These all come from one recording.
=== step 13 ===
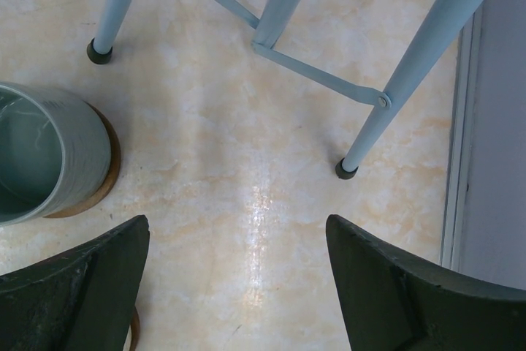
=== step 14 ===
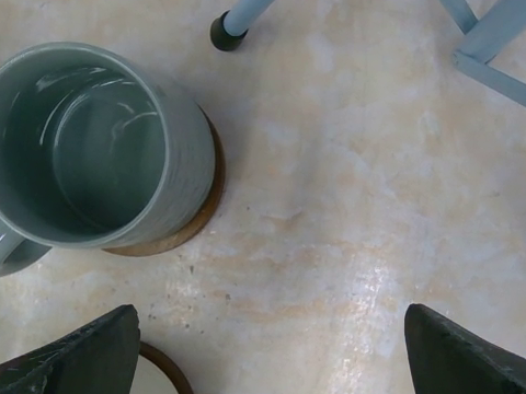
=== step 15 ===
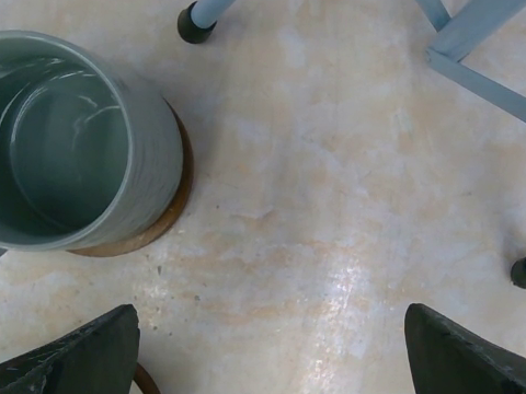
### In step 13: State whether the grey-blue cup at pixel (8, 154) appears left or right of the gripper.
left

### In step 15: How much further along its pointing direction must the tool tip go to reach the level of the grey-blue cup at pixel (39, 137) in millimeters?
about 141 mm

